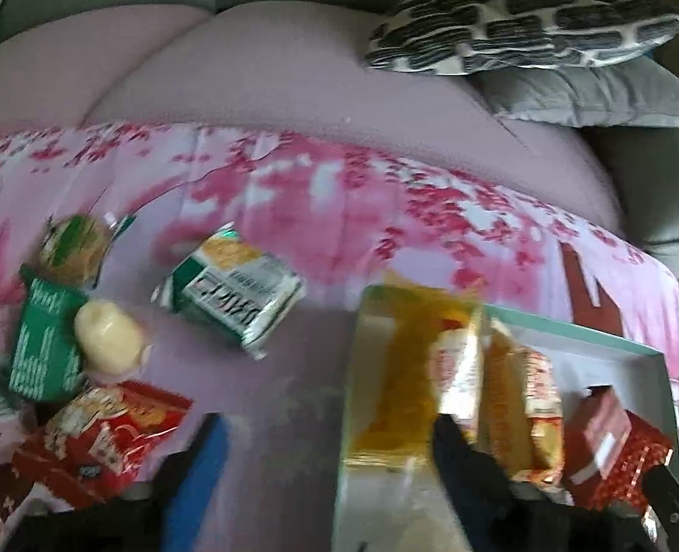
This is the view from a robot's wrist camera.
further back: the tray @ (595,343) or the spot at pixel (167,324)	The tray @ (595,343)
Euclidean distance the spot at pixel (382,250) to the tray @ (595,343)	18cm
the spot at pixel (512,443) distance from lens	16cm
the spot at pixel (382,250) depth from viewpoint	25cm
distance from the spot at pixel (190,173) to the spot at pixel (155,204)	4cm
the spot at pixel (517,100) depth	39cm
